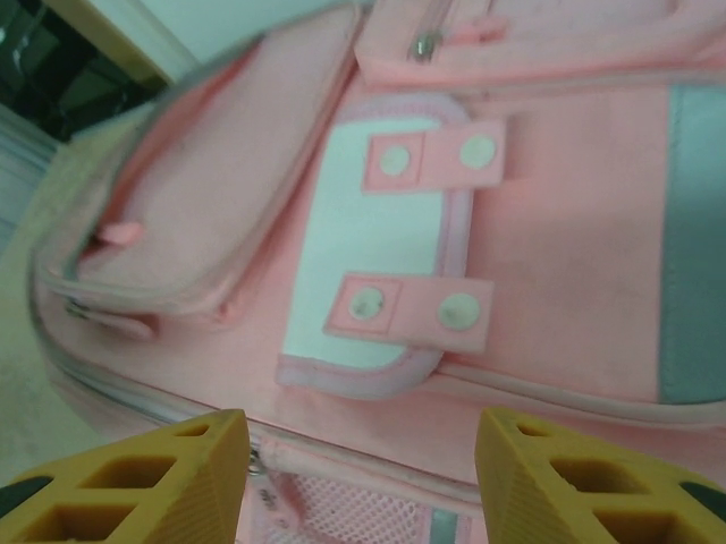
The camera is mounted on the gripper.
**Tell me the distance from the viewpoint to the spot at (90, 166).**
Close to 567 mm.

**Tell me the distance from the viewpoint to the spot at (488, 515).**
Close to 85 mm.

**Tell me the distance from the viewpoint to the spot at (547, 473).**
Close to 67 mm.

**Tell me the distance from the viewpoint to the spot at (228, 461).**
Close to 80 mm.

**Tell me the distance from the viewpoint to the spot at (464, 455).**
Close to 146 mm.

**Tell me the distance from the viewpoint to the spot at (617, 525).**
Close to 60 mm.

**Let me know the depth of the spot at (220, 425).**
Its depth is about 81 mm.

